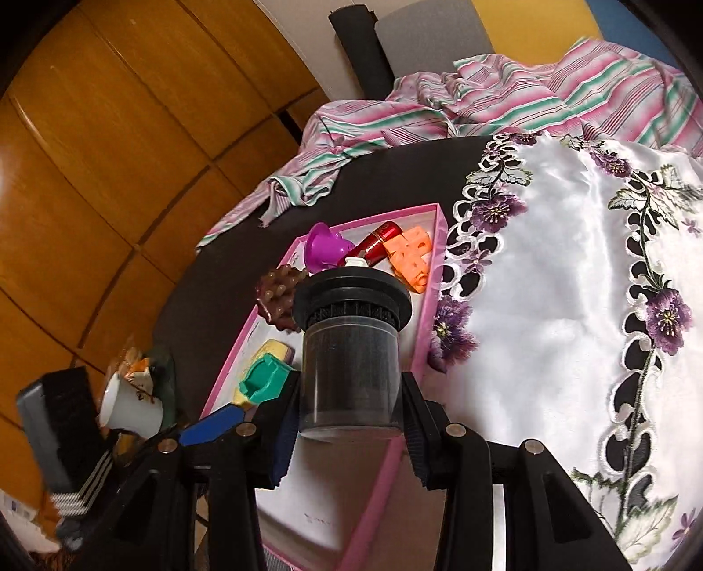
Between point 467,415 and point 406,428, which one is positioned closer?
point 406,428

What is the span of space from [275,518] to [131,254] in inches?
32.07

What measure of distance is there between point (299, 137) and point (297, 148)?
0.178 feet

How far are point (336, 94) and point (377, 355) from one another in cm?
148.8

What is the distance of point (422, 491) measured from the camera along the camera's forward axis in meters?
0.13

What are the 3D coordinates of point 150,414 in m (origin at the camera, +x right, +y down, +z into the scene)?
(-0.315, 0.171, 0.317)

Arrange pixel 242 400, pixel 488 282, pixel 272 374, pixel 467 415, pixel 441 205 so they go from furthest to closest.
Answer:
pixel 441 205
pixel 242 400
pixel 488 282
pixel 272 374
pixel 467 415

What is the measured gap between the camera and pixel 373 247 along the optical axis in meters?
0.25

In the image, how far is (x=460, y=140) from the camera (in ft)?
1.10

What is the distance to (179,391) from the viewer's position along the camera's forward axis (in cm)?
34.6

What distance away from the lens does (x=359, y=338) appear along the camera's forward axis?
10.1cm

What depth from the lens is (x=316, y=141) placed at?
1.779ft

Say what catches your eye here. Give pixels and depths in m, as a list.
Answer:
- dark canister (351, 352): 0.099 m
- pink tray (421, 334): 0.160 m

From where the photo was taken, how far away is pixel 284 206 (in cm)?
49.1

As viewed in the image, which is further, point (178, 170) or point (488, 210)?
point (178, 170)

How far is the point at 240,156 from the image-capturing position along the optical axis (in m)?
0.84

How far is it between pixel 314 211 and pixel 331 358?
369mm

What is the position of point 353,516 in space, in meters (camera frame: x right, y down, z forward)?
(0.003, 0.131, 0.132)
